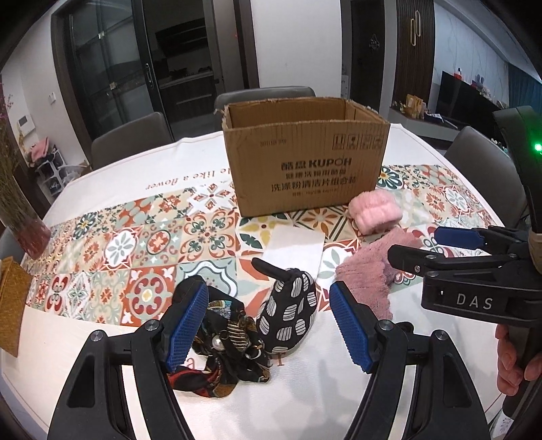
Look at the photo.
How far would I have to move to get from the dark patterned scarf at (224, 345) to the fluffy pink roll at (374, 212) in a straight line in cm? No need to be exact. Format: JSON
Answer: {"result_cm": 25}
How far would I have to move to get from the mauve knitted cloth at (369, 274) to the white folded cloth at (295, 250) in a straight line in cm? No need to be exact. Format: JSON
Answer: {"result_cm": 10}
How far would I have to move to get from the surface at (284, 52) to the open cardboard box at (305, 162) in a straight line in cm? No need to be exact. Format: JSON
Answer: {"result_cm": 128}
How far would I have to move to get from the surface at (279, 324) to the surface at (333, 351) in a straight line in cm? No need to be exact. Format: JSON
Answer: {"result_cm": 8}
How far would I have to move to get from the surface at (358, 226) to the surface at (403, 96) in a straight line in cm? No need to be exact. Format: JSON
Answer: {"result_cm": 273}
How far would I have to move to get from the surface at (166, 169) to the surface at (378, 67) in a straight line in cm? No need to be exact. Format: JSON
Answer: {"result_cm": 302}
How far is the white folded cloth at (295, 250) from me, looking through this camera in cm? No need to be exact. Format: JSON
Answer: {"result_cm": 28}
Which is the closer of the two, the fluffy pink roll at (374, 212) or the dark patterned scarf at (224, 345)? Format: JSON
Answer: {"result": "dark patterned scarf"}
